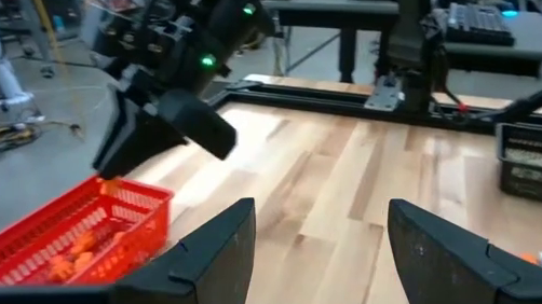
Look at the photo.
Input: Please estimate how far the red basket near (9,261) lies ahead of the gripper tips along its pointing axis.
Output: About 16.7 centimeters.
Input: What two moves in the plane normal to the approach direction would put the TCP in line with the red basket?
Output: Left 27.0 centimeters / down 14.7 centimeters.
